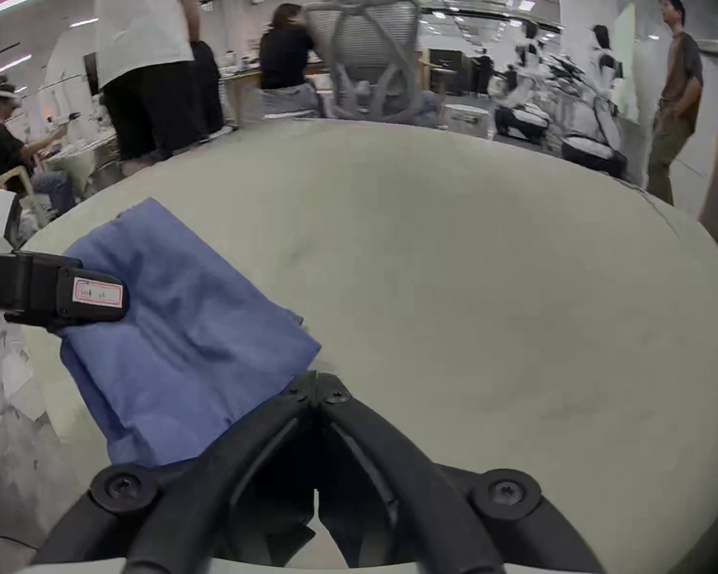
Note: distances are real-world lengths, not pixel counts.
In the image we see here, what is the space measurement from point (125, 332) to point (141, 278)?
0.05 metres

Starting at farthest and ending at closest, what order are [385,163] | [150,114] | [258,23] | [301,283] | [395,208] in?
[258,23] > [150,114] > [385,163] > [395,208] > [301,283]

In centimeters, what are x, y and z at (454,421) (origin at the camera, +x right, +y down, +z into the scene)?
(7.5, 10.3, 19.1)

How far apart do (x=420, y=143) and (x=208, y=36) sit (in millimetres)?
7675

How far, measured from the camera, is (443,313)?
10.61 inches

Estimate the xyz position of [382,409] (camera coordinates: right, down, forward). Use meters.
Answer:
(0.020, 0.093, 0.199)

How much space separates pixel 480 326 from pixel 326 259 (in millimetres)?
187

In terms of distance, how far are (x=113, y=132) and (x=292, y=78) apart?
1.18 m

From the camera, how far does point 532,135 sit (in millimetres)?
2609

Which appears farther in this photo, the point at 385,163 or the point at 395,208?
the point at 385,163

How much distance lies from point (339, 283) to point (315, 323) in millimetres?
58

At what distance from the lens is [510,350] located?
0.24 m

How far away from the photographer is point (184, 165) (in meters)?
0.64

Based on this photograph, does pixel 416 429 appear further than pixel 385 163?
No

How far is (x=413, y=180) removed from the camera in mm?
507

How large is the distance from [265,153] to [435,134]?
0.56 m

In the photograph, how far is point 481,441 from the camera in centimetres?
17.8

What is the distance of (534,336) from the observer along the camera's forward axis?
0.25m

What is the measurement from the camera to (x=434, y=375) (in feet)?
0.72

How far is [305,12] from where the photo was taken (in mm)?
712

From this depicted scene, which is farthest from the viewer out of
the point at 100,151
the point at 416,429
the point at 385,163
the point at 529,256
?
the point at 100,151

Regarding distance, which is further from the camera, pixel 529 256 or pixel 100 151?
pixel 100 151

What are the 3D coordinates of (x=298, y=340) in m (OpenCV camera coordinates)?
(-0.044, 0.040, 0.198)
